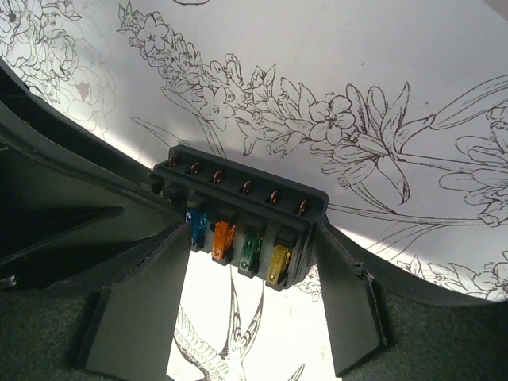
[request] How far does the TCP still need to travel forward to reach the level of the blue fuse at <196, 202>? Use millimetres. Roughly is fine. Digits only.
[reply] 13
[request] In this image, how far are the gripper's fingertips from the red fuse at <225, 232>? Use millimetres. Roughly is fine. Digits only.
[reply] 10
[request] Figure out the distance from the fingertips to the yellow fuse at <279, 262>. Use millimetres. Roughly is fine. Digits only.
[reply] 22
